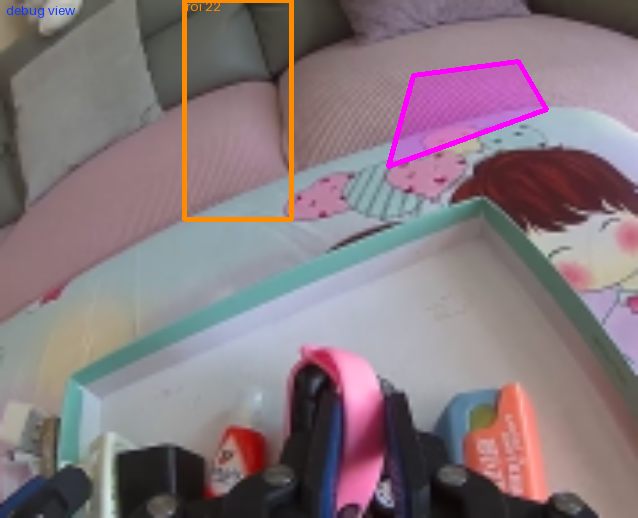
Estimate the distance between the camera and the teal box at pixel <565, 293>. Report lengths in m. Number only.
0.147
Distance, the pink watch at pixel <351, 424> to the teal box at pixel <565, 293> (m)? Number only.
0.117
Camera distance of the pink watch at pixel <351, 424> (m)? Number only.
0.108
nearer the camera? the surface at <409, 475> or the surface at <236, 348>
surface at <409, 475>
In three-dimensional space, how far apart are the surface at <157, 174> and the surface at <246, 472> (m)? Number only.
0.453
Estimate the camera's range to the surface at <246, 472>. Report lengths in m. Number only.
0.143
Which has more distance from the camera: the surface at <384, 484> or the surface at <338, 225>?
surface at <338, 225>
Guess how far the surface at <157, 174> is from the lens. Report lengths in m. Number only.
0.491
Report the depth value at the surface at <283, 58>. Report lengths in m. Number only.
0.806
